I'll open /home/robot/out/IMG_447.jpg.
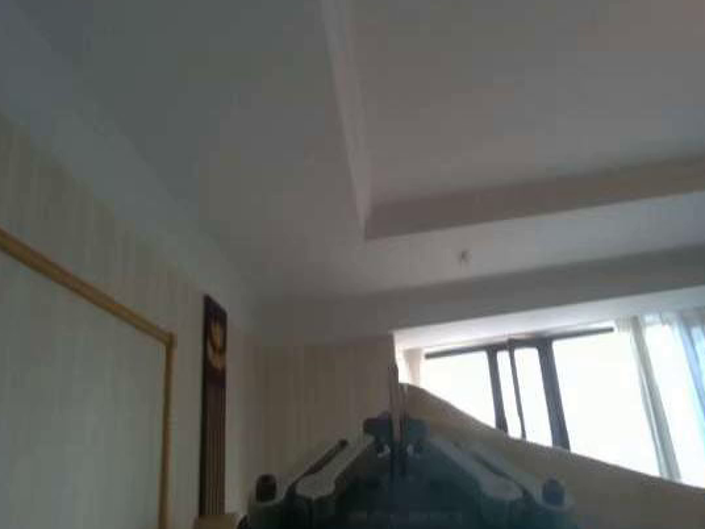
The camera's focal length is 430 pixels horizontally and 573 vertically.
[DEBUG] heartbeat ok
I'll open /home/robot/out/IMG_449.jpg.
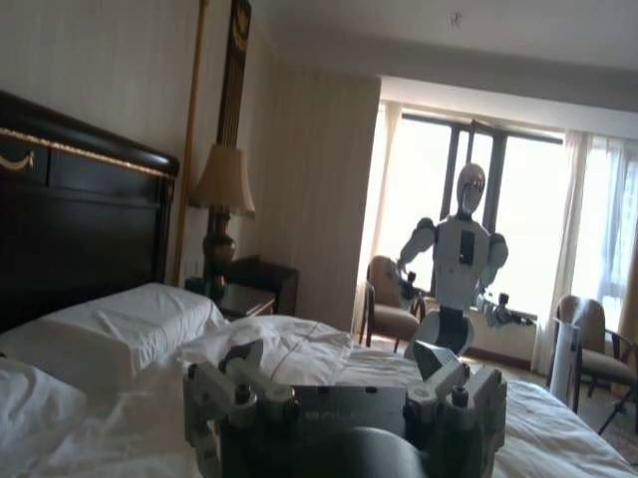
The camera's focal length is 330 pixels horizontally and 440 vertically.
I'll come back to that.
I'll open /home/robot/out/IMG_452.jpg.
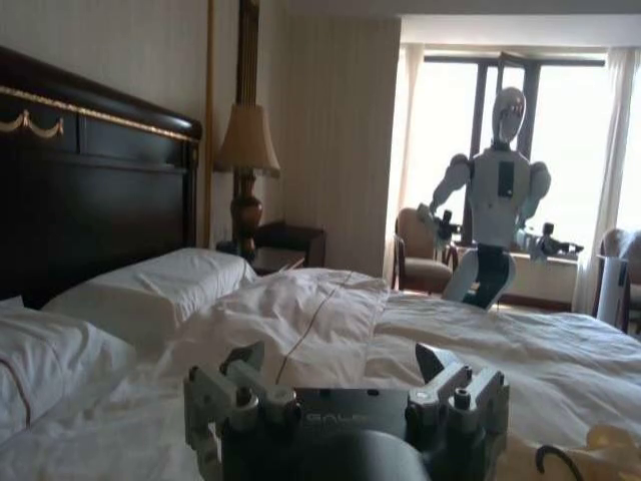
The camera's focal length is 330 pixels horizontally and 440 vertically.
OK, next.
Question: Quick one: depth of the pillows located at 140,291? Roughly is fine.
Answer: 4 ft

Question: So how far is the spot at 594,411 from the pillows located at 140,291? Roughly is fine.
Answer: 4 ft

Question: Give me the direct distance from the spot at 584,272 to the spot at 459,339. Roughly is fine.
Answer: 13 ft

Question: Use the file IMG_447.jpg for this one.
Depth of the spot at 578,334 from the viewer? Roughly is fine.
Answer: 15 ft

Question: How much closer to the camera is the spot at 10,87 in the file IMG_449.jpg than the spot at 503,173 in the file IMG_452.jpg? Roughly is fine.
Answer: 2 ft

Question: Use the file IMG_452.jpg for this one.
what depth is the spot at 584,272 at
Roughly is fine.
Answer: 13 ft

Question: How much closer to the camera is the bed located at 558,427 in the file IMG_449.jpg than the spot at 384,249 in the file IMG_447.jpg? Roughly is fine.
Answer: 6 ft

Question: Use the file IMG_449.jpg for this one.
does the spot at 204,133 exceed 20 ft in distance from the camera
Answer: no

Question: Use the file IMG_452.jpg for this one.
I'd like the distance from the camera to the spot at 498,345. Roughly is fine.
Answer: 4 ft

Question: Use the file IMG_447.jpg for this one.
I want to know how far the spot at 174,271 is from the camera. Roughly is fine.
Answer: 8 ft

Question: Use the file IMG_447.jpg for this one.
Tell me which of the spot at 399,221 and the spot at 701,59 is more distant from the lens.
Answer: the spot at 399,221

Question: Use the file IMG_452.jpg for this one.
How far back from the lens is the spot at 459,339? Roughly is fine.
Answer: 4 ft

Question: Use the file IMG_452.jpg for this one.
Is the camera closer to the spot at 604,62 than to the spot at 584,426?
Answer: no

